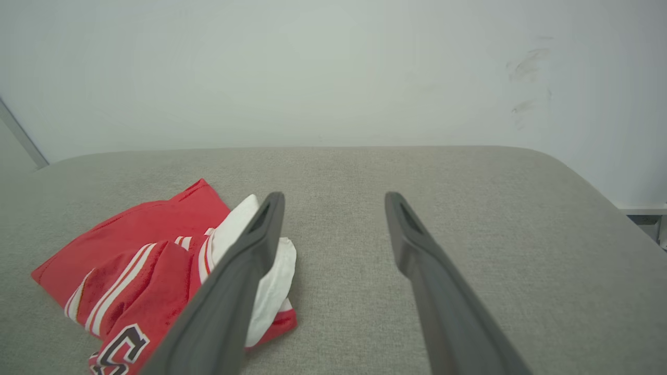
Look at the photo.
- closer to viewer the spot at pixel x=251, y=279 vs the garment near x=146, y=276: spot at pixel x=251, y=279
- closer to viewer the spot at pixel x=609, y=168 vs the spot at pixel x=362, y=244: spot at pixel x=362, y=244
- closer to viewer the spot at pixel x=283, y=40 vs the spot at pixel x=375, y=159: spot at pixel x=375, y=159
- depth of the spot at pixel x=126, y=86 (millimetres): 644
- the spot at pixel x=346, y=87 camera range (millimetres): 592
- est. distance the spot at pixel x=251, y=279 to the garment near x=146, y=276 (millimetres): 180
